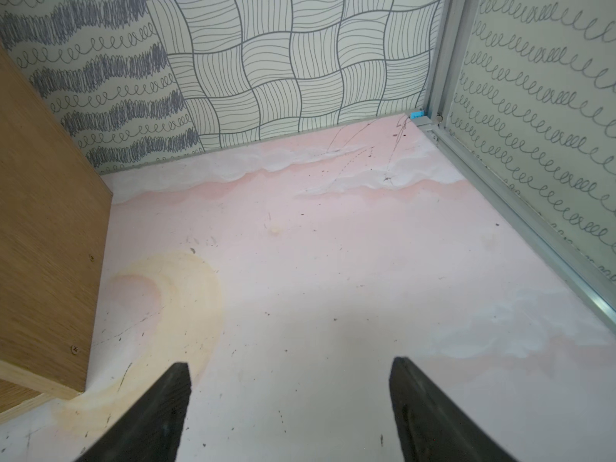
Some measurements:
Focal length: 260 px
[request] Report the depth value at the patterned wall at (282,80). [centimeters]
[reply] 38.6 cm.
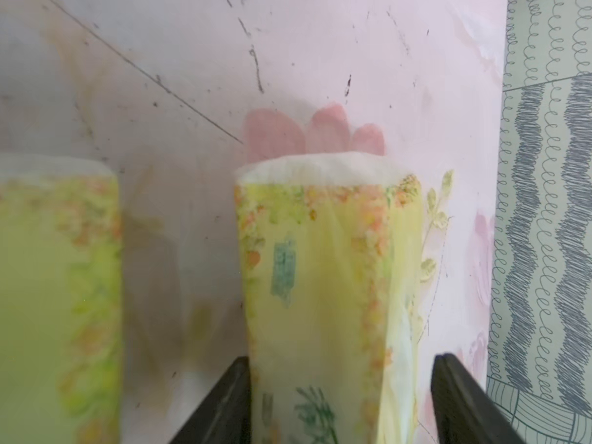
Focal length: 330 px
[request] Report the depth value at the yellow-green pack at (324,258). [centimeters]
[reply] 8.3 cm.
